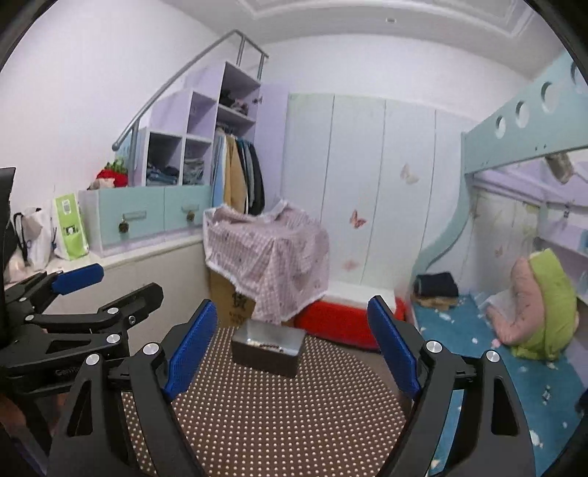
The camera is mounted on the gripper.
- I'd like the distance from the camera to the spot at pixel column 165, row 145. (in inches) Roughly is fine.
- 43 inches
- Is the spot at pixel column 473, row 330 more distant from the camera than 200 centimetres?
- no
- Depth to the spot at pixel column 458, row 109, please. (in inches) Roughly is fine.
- 45 inches
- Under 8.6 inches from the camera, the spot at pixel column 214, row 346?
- no
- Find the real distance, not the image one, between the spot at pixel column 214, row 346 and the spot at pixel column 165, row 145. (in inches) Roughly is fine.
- 46 inches
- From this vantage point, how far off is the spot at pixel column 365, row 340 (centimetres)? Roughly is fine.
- 142 centimetres
